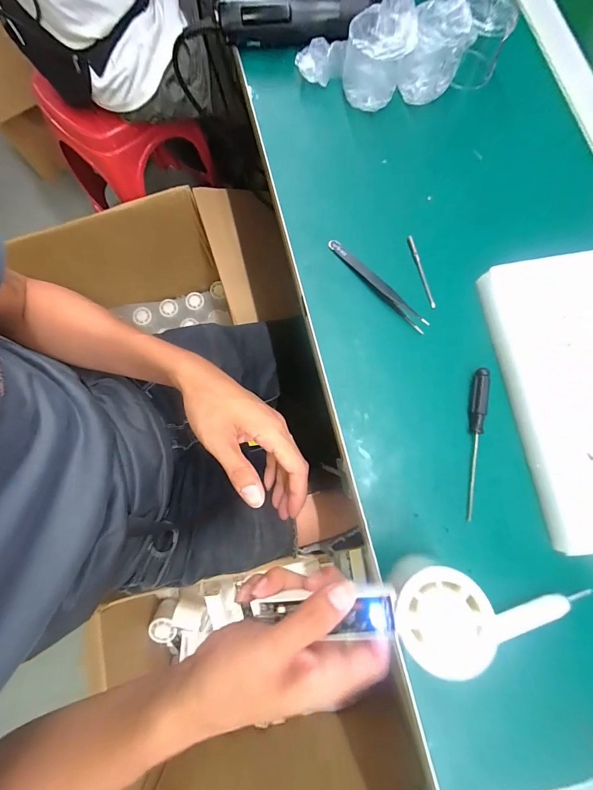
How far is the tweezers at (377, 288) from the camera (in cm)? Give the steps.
Opposite edges: (330, 241), (422, 327)
True span parallel to the image plane ≈ 12.4 cm
Span in the image = √((422 − 330)² + (327 − 241)²) = 126 px
Focal length ≈ 340 px
Depth = focal length × true span ÷ span in the image = 340 × 12.4 ÷ 126 = 33.5 cm
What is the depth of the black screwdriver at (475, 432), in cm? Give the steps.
Opposite edges: (481, 368), (468, 521)
True span parallel to the image plane ≈ 13.5 cm
Span in the image = √((481 − 468)² + (521 − 368)²) = 154 px
Depth = focal length × true span ÷ span in the image = 340 × 13.5 ÷ 154 = 29.8 cm
